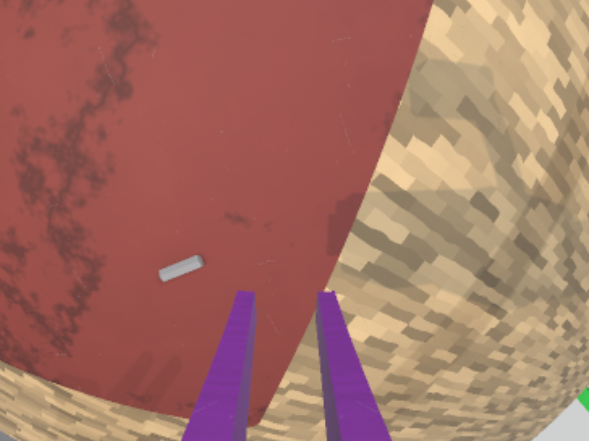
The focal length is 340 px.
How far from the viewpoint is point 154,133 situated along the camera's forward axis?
0.620ft

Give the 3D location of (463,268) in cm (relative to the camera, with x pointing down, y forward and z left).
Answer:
(4.5, 27.4, -14.7)

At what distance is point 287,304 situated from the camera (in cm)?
25.5

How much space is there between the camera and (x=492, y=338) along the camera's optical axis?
329 mm

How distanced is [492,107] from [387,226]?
4.77 inches

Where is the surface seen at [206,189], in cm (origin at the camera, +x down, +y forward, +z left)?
(-1.9, 20.9, 5.5)

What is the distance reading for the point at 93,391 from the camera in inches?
10.80

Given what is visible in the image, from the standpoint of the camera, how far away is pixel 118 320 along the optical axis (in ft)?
0.791

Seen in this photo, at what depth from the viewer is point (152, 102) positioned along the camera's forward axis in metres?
0.181

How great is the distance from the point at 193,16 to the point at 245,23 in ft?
0.100

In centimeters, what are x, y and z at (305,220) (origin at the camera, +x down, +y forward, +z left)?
(0.0, 22.8, -0.7)

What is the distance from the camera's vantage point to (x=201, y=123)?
191 millimetres

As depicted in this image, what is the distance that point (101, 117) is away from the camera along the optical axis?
0.587 feet

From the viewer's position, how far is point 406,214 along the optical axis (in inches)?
9.48
